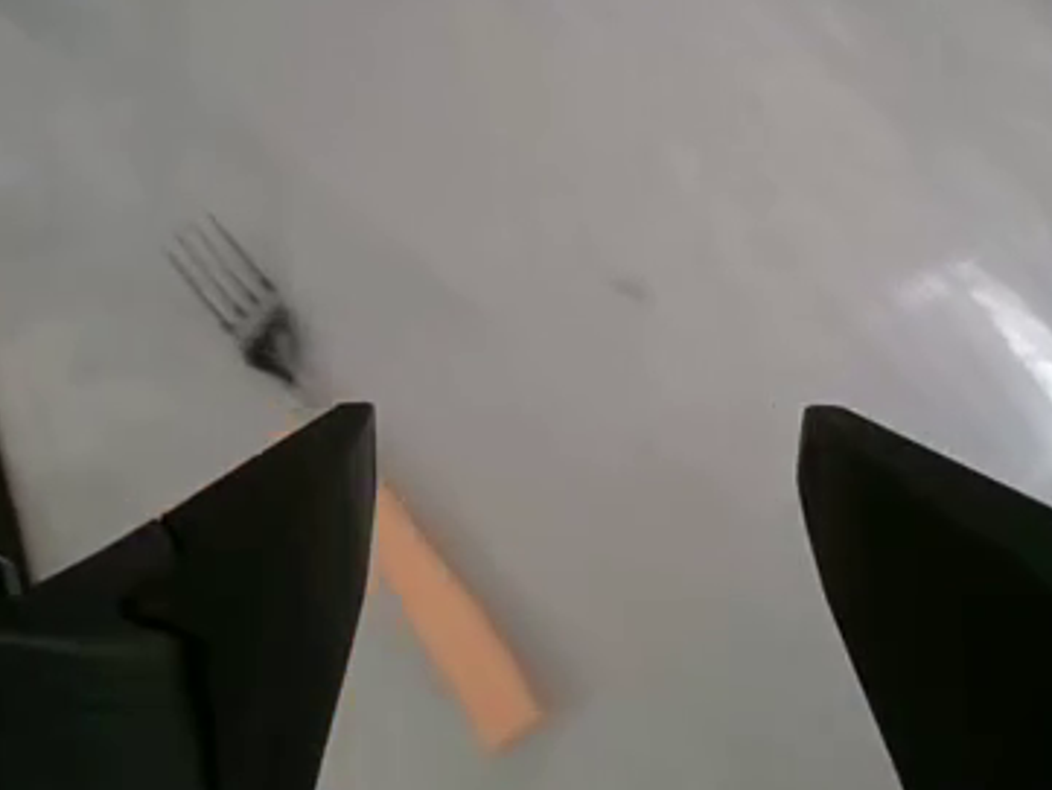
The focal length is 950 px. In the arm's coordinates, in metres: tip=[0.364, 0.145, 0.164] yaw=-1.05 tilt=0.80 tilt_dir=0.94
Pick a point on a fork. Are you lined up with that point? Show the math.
Fork: pixel (458, 639)
Going straight down, the gripper lands at: (783, 552)
Offset right in the image: about -0.087 m
Offset up in the image: about -0.023 m
Image right, in the arm's axes = (cos(yaw), sin(yaw)) = (cos(-1.05), sin(-1.05)) = (0.498, -0.867)
Image up, in the arm's axes = (-sin(yaw), cos(yaw)) = (0.867, 0.498)
Move = offset right * image right + offset up * image up = -0.087 * (0.498, -0.867) + (-0.023) * (0.867, 0.498) = (-0.063, 0.064) m
Goal = tip + move = (0.364, 0.145) + (-0.063, 0.064) = (0.301, 0.209) m
Length of the move = sqrt((-0.063)^2 + 0.064^2) = 0.090 m
Lined up (within 0.02 m)? 0.090 >= 0.02, so no
